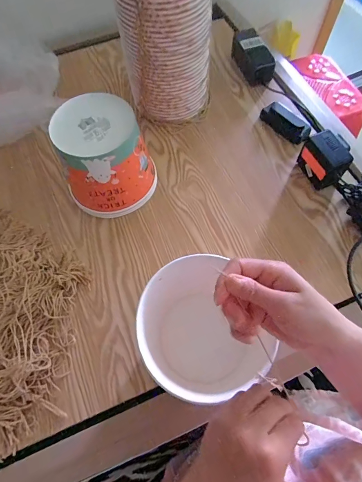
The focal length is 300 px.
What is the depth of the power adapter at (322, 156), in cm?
54.7
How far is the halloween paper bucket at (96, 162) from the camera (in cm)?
51.4
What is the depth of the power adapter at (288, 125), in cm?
62.3
